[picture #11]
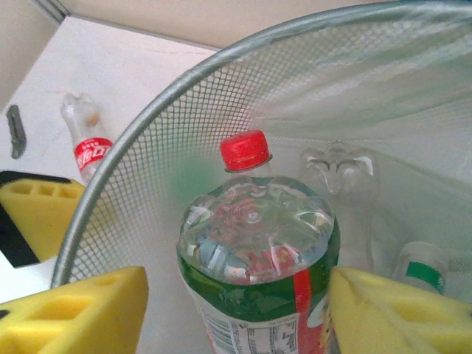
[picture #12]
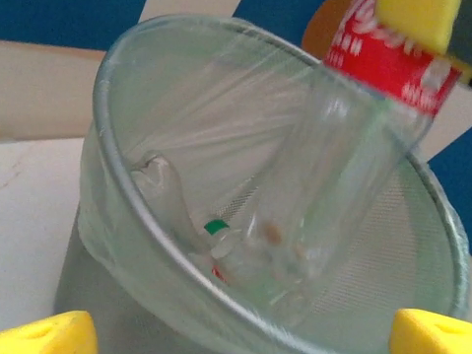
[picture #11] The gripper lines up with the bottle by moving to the left.
